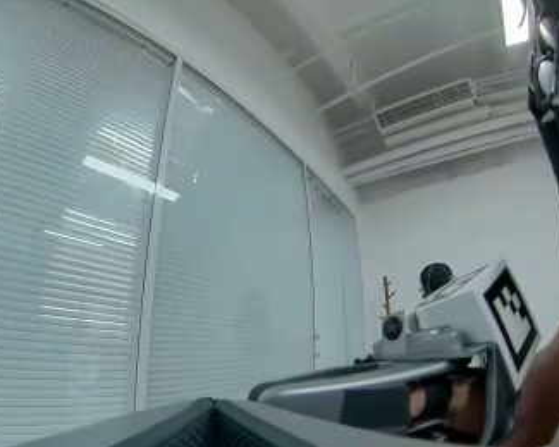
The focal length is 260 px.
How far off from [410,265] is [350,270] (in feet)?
2.38

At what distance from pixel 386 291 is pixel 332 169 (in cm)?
124.1

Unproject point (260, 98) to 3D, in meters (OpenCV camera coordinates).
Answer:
(-0.099, -0.841, 1.723)

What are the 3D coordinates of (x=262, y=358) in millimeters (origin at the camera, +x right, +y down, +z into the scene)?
(-55, 584, 1036)

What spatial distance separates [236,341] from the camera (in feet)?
3.07

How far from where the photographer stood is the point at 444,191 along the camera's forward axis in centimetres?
274.6

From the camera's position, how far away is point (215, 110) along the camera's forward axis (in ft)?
4.16

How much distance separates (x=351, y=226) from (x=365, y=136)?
1121mm

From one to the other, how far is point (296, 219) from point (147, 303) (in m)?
1.12

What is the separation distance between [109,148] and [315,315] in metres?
1.38

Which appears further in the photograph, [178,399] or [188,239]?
[188,239]

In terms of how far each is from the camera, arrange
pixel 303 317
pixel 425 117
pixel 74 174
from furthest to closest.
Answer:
pixel 425 117 > pixel 303 317 > pixel 74 174

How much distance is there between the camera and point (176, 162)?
941 millimetres

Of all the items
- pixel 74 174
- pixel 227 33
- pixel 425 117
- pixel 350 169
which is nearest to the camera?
pixel 74 174

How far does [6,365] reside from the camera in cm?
30.8

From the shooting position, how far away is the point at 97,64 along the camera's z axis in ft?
2.49

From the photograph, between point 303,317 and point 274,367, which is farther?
point 303,317

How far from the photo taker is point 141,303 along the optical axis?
659mm

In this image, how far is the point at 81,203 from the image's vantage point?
594 mm

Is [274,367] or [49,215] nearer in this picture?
[49,215]

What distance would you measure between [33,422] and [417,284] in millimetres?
2825

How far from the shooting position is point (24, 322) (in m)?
0.38

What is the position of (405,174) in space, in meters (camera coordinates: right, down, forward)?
(1.444, -0.580, 3.026)
